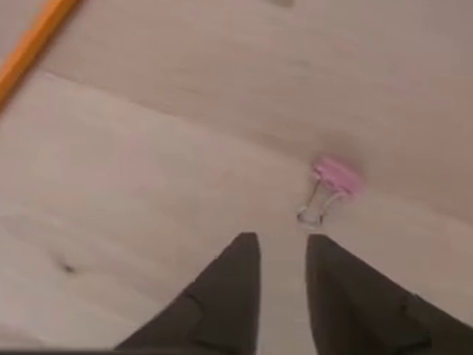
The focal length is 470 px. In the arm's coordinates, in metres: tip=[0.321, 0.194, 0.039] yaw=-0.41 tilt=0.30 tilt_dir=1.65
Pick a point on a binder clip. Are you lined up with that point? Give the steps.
Binder clip: pixel (328, 185)
Spot straight below the gripper: (295, 211)
Gap right in the image ≈ 0.011 m
Gap up in the image ≈ 0.009 m
Image right, in the arm's axes = (cos(yaw), sin(yaw)) = (cos(-0.41), sin(-0.41)) = (0.917, -0.399)
Image up, in the arm's axes = (-sin(yaw), cos(yaw)) = (0.399, 0.917)
Move = gap right × image right + gap up × image up = 0.011 × (0.917, -0.399) + 0.009 × (0.399, 0.917) = (0.014, 0.004) m
New position = tip + move = (0.321, 0.194) + (0.014, 0.004) = (0.335, 0.198) m
Length of the move = √(0.014² + 0.004²) = 0.015 m
Lined up (within 0.02 m)? 0.015 < 0.02, so yes
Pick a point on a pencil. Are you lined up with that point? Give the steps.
Pencil: pixel (39, 32)
Spot straight below the gripper: (295, 211)
Gap right in the image ≈ -0.089 m
Gap up in the image ≈ 0.062 m
Image right, in the arm's axes = (cos(yaw), sin(yaw)) = (cos(-0.41), sin(-0.41)) = (0.917, -0.399)
Image up, in the arm's axes = (-sin(yaw), cos(yaw)) = (0.399, 0.917)
Move = gap right × image right + gap up × image up = -0.089 × (0.917, -0.399) + 0.062 × (0.399, 0.917) = (-0.057, 0.092) m
New position = tip + move = (0.321, 0.194) + (-0.057, 0.092) = (0.264, 0.286) m
Length of the move = √((-0.057)² + 0.092²) = 0.108 m
Lined up (within 0.02 m)? 0.108 ≥ 0.02, so no
